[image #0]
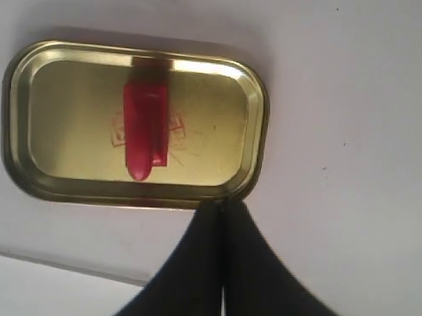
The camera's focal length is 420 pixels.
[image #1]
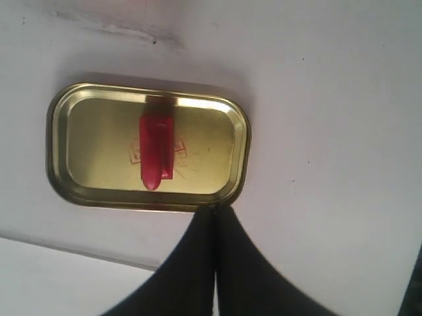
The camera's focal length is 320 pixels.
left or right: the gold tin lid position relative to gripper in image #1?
left
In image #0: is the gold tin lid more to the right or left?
left
